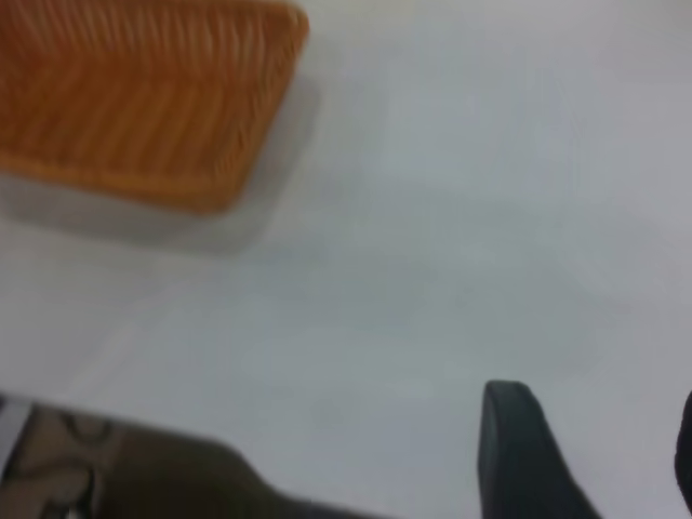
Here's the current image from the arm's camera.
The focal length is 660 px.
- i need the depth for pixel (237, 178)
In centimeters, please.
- 47.4 centimeters.
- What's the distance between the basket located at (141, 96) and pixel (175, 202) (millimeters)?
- 160 millimeters.
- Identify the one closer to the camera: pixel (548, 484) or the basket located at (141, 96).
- Pixel (548, 484).
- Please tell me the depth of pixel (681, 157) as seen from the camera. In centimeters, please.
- 52.3 centimeters.
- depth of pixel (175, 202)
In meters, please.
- 0.460 meters.
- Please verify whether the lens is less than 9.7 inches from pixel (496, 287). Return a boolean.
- False
